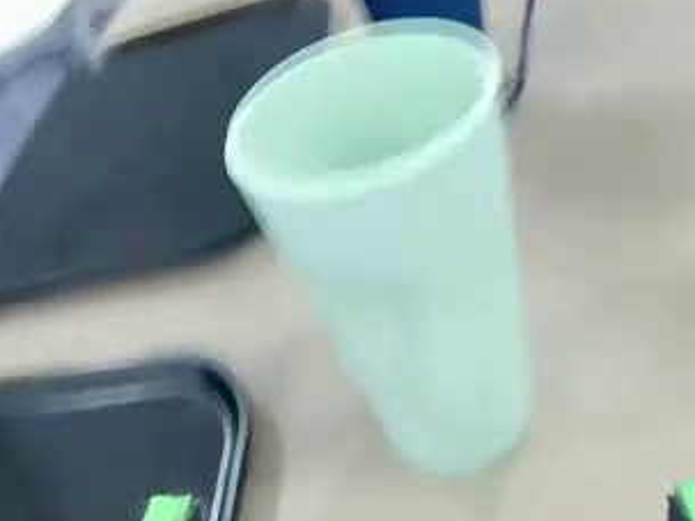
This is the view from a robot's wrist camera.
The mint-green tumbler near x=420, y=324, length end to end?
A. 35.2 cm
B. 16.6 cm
B
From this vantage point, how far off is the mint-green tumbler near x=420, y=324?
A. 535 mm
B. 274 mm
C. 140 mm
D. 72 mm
B
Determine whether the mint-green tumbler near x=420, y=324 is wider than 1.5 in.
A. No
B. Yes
B
